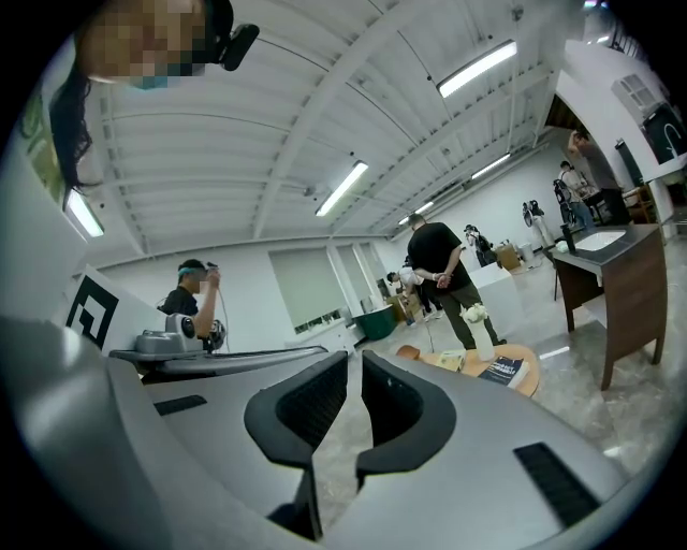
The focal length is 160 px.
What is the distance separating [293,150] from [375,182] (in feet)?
6.066

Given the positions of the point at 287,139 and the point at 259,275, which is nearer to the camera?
the point at 287,139

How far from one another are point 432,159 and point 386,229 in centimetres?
255.1

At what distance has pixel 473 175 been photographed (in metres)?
2.967

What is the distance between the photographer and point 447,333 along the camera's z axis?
2177 millimetres

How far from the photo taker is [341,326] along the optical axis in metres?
2.834

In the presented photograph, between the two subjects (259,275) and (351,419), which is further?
(259,275)

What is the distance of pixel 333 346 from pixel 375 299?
85.83 inches

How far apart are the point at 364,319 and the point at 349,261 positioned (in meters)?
1.702

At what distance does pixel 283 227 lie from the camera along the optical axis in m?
3.084

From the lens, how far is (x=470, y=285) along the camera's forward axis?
1.290 metres

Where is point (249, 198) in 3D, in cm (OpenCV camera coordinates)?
(-147.2, -109.7, 200.4)

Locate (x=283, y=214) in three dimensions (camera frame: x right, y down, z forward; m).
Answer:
(-1.208, -1.071, 2.701)

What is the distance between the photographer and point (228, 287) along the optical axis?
89.73 inches

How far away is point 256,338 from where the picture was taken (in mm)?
2286

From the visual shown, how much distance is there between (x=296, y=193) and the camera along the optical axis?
237.1 cm

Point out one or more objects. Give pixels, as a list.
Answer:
- table [526,377]
